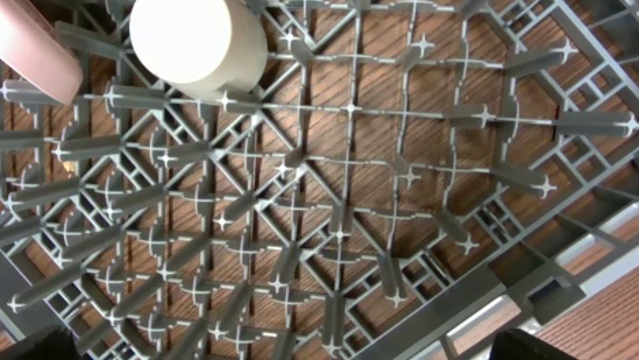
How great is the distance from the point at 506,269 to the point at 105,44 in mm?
328

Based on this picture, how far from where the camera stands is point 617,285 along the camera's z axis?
35.1 centimetres

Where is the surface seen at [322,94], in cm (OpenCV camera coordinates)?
(0.1, -6.5, 34.1)

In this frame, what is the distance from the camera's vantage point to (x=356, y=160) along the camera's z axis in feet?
1.119

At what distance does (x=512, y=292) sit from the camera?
290 mm

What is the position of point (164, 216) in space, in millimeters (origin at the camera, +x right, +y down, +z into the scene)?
(-130, 30, 360)

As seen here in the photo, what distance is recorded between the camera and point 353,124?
342 mm

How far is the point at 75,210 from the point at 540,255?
1.175 ft

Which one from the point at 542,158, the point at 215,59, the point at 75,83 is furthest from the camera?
the point at 542,158

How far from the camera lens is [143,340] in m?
0.380

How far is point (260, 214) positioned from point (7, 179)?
0.227 meters

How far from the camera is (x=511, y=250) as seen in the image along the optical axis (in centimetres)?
33.7

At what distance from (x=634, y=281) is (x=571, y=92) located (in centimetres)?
15.5

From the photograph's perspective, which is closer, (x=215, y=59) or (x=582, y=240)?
(x=215, y=59)

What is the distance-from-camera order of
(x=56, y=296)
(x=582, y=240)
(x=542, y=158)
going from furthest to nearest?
(x=56, y=296)
(x=542, y=158)
(x=582, y=240)

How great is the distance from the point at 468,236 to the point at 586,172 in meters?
0.117

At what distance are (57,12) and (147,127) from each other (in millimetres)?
111

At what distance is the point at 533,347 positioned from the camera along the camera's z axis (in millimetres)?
84

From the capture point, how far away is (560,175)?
1.097ft

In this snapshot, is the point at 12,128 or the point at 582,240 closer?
the point at 582,240

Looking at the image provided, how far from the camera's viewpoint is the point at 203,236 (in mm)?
350

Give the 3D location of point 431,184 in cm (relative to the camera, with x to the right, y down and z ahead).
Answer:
(8.4, 0.4, 34.3)
